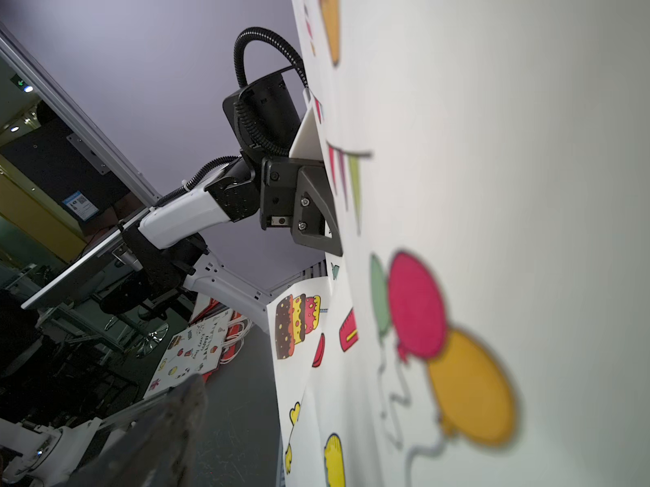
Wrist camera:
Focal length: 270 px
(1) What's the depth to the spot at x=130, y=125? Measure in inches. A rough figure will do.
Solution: 26 in
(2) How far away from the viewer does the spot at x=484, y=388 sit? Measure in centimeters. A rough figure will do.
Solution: 8 cm
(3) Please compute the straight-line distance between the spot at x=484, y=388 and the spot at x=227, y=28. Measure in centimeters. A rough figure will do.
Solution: 72 cm
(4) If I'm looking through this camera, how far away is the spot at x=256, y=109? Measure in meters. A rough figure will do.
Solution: 0.26 m
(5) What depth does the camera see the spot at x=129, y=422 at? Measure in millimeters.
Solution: 811 mm
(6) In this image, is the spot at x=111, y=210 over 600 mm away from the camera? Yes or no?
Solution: Yes
